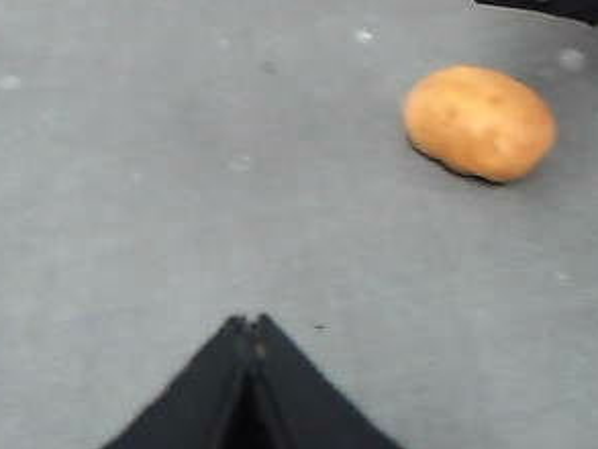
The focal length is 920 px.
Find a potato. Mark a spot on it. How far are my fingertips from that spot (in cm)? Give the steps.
Where the fingertips would meet: at (256, 381), depth ~ 12.3 cm
Potato: at (474, 117), depth ~ 52.9 cm
Ahead = object depth - fingertip depth = 52.9 - 12.3 = 40.6 cm
Right of the fingertips ~ 12.8 cm
Down from the fingertips ~ -5.3 cm
Distance = sqrt(ahead**2 + right**2 + down**2) = sqrt(40.6**2 + 12.8**2 + (-5.3)**2) = 42.9 cm
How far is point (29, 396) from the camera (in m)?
0.511
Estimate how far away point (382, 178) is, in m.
0.580
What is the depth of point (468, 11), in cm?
68.8
